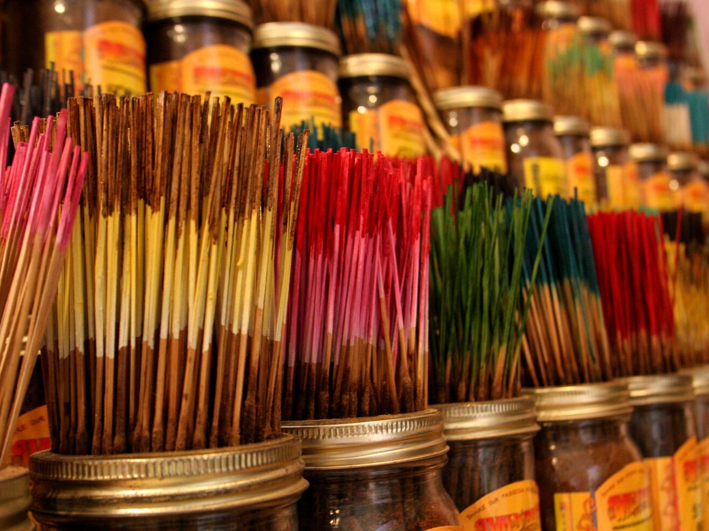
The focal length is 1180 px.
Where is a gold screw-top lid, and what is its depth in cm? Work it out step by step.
Pixel: (369, 440)
Endpoints: (283, 431), (444, 435)
Size in the image = √((444 - 283)² + (435 - 431)²) = 161 px
Actual size ≈ 7.3 cm
Depth = focal length × actual size / size in the image = 1180 × 7.3 / 161 = 53.5 cm
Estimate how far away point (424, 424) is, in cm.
55.1
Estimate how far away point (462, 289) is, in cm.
64.9
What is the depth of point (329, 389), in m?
0.57
